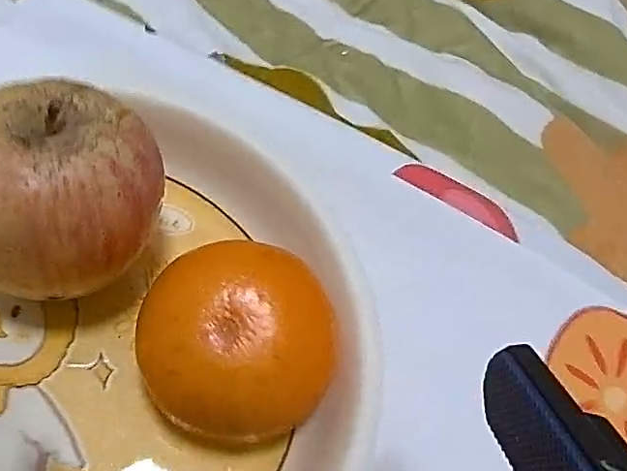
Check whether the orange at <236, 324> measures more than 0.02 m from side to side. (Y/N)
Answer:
Y
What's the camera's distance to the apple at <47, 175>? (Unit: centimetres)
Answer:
15.4
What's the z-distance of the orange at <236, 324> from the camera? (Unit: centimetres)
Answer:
15.3
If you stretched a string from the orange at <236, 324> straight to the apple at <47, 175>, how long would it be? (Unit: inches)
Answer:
2.5
